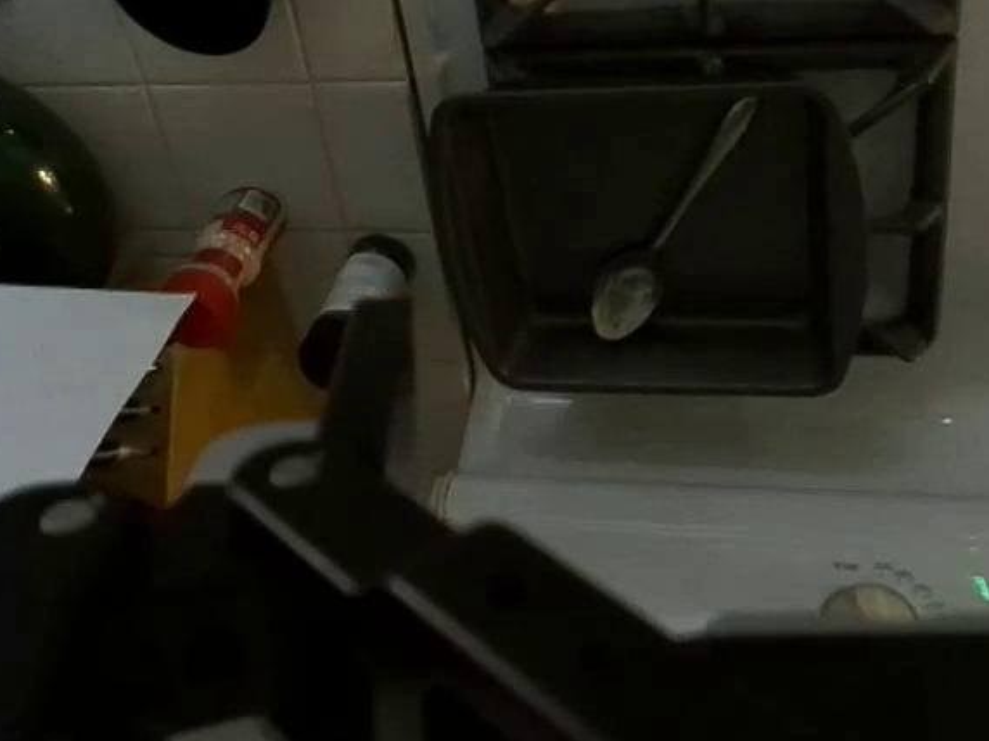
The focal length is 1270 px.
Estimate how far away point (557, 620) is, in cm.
8.8
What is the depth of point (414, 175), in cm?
80.5
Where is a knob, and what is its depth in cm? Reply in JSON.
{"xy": [870, 598], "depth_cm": 72.6}
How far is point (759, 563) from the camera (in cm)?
75.0
